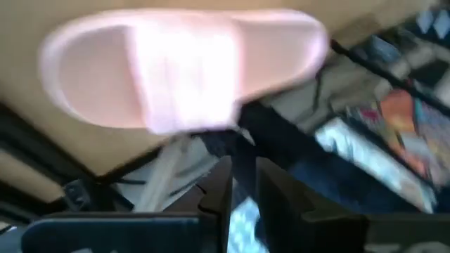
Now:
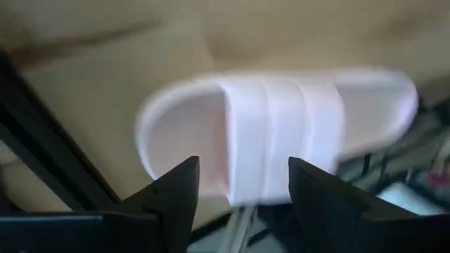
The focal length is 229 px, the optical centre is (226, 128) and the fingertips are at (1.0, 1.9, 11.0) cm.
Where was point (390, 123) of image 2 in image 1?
[301, 63]
